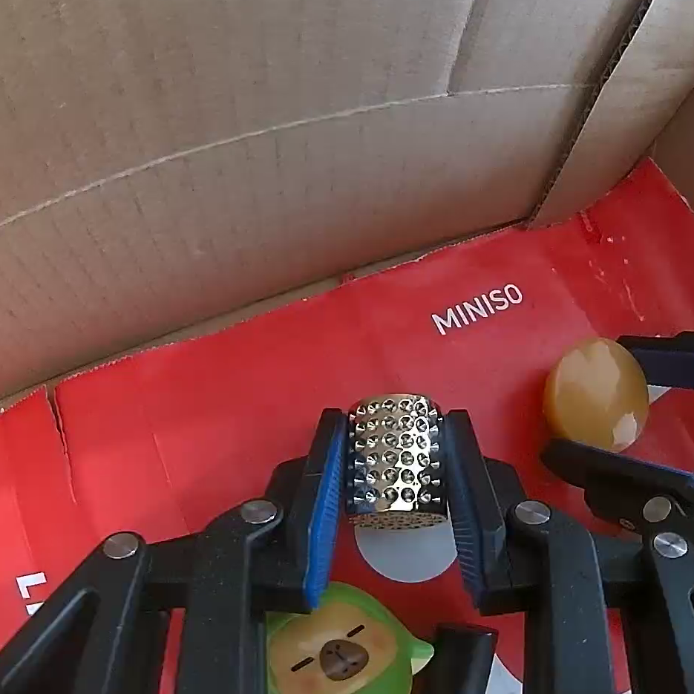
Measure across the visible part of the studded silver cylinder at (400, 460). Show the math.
Physical span ≈ 2.1 cm
Edges: (351, 464), (442, 458)
Span in pixels = √((442 − 351)² + (464 − 458)²) = 91 px
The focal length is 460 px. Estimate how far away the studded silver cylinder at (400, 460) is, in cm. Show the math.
Distance = focal length × physical span ÷ span in pixels = 460 × 2.1 ÷ 91 = 10.6 cm
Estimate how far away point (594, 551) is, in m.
0.063
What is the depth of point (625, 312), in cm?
16.1
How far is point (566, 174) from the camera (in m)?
0.141
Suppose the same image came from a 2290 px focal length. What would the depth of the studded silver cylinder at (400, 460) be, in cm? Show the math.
Distance = focal length × physical span ÷ span in pixels = 2290 × 2.1 ÷ 91 = 52.8 cm
